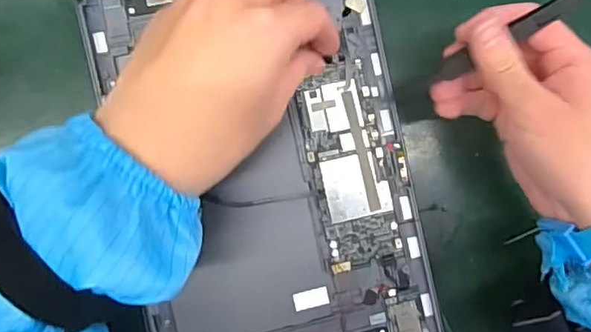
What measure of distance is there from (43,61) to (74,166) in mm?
170

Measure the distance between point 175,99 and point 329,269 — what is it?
156 millimetres

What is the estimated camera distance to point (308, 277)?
1.105 ft

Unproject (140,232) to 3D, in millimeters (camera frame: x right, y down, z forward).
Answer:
(-56, 25, 216)

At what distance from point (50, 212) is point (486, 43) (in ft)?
0.663

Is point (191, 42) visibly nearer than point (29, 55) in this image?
Yes

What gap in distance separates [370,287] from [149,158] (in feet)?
0.561

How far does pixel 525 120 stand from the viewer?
25.8cm

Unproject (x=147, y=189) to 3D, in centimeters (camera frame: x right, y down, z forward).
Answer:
(-5.5, 0.9, 22.1)

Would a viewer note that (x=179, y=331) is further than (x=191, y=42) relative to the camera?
Yes

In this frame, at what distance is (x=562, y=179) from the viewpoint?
0.257m

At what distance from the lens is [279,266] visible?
0.339m

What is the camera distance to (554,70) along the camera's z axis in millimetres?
268

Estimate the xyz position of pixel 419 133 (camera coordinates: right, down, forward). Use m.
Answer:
(0.084, -0.022, 0.355)

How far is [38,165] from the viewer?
0.214 m

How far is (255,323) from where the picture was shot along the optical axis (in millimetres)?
337

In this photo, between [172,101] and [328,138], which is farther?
[328,138]

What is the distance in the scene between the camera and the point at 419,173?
1.177 feet

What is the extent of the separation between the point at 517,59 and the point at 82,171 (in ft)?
0.665

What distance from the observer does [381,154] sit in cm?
33.0

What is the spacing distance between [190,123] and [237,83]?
0.025 meters
